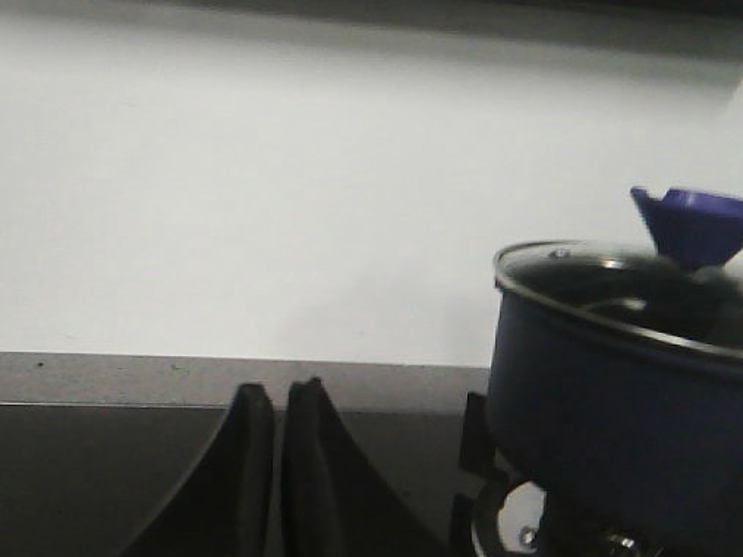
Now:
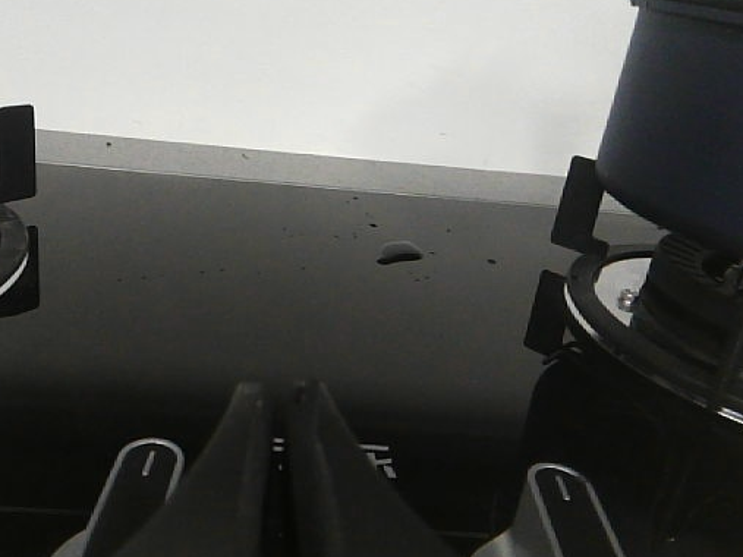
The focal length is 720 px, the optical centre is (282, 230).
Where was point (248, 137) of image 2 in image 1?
[178, 345]
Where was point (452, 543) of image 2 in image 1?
out of view
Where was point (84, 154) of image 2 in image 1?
[15, 382]
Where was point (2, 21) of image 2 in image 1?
out of view
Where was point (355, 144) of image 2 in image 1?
[280, 346]
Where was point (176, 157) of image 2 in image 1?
[107, 376]
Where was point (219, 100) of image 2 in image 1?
[148, 313]
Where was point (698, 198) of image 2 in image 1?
[568, 475]
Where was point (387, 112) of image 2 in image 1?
[308, 316]
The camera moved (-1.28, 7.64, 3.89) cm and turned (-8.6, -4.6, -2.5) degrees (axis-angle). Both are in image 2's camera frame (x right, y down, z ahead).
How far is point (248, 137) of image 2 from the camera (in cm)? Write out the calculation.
Same point in image 1: (178, 345)
Lens distortion: small
Corrected for the turn = (178, 345) rotated by (8.6, 4.6, 2.5) degrees = (235, 232)
Parallax in y = 232 - 137 = 95 px
Pixels from centre = 232 - 230 = 2 px
Depth = (focal length * move down - pixels from centre * move ahead) / parallax = (720 * 7.64 - 2 * 3.89) / 95 = (5500.8 - 7.78) / 95 = 5493.02 / 95 = 57.8 cm
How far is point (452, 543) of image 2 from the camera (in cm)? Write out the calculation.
Same point in image 1: out of view, so can't triangulate
Estimated depth ~ 21.4 cm
